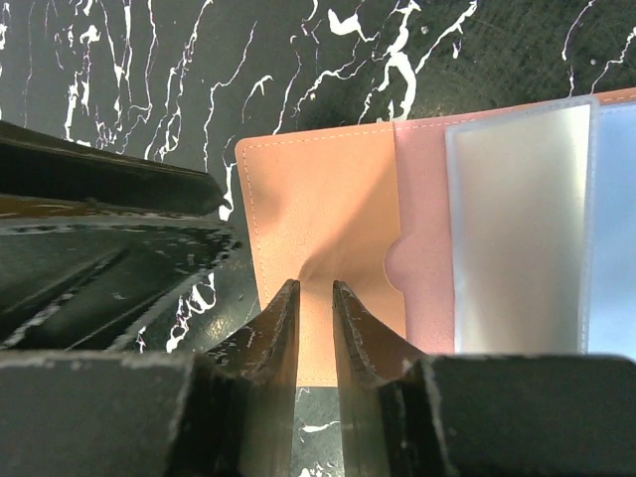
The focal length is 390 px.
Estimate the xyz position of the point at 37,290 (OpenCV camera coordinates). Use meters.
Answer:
(-0.079, 0.013, 0.106)

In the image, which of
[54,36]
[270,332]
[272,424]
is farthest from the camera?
[54,36]

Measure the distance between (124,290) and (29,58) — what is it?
28.5 cm

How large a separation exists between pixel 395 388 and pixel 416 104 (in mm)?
130

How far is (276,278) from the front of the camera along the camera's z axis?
160mm

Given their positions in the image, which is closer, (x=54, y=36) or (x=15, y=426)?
(x=15, y=426)

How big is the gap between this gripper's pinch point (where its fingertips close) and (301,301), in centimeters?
1.5

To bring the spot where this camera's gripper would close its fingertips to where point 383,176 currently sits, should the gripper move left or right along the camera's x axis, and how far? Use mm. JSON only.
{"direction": "right", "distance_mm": 24}

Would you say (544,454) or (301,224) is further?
(301,224)

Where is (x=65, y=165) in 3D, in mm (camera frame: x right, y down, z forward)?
(-86, -26, 128)

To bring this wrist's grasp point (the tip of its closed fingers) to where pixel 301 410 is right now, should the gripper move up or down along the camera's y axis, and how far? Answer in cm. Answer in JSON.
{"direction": "down", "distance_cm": 7.5}

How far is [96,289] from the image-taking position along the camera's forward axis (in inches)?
4.48

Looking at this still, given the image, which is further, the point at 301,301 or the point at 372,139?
the point at 301,301

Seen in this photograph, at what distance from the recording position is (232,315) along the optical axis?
23.2cm

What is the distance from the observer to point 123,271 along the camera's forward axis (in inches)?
4.52

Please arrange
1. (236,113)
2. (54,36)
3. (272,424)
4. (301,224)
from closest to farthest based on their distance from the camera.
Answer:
1. (272,424)
2. (301,224)
3. (236,113)
4. (54,36)

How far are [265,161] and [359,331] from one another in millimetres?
79

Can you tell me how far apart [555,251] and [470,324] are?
0.04 m

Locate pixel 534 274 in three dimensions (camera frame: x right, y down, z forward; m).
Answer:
(0.068, 0.010, 0.124)

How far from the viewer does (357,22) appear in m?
0.15

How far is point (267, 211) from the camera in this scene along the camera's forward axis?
0.15 m

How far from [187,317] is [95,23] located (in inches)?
7.68

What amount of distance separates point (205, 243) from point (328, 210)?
1.88 inches

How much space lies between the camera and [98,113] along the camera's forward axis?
260 mm

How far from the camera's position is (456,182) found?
12.9cm

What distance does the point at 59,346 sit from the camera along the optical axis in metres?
0.12

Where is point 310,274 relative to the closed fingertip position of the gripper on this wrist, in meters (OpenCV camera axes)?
(-0.003, -0.007, 0.007)
